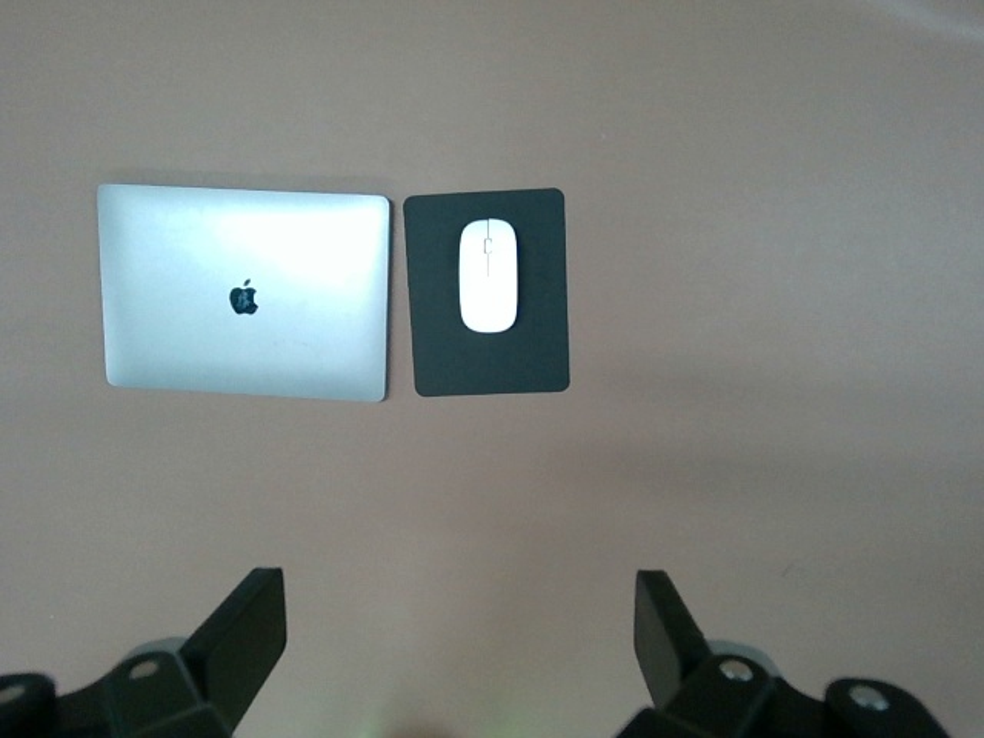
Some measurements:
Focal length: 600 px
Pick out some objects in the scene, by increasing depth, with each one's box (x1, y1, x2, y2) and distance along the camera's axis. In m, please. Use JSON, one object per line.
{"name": "white computer mouse", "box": [460, 218, 518, 334], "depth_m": 0.598}
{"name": "silver laptop", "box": [98, 184, 389, 401], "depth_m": 0.617}
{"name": "black mouse pad", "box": [403, 189, 569, 397], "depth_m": 0.630}

